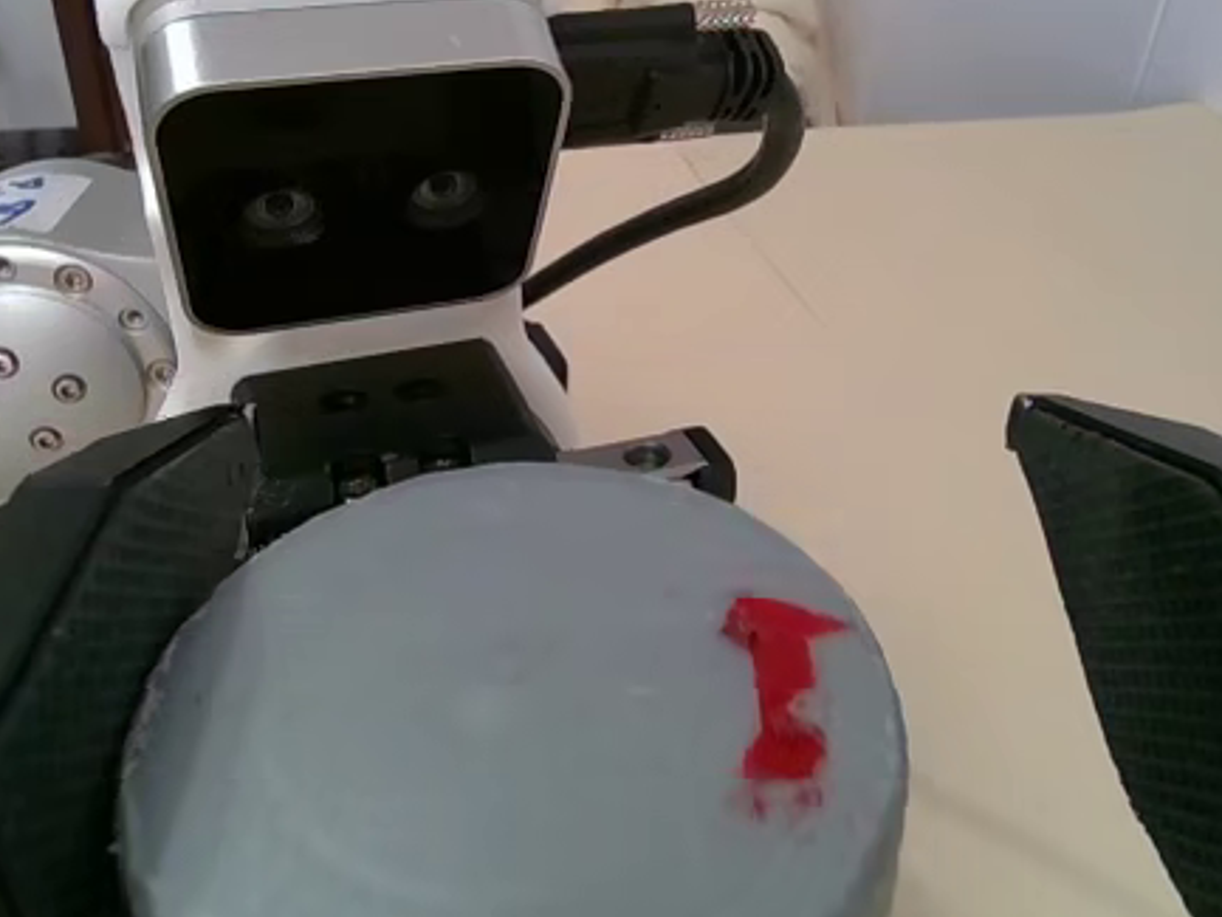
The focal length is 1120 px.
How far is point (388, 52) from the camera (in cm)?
10.8
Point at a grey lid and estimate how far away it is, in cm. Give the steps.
Location: (438, 802)
Opposite edges: (131, 757), (904, 757)
Size in the image = 904 − 131 = 773 px
Actual size ≈ 4.7 cm
Distance from the camera = focal length × actual size ÷ size in the image = 1120 × 4.7 ÷ 773 = 6.8 cm
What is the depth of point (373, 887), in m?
0.061
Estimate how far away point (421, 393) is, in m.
0.145
